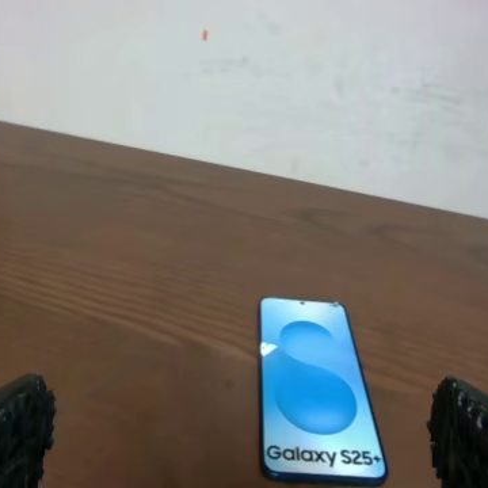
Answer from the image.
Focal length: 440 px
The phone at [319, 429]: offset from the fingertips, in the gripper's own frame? Shift 4.6 centimeters to the right, 15.0 centimeters down and 12.4 centimeters forward.
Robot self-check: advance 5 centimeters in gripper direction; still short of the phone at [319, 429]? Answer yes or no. Yes.
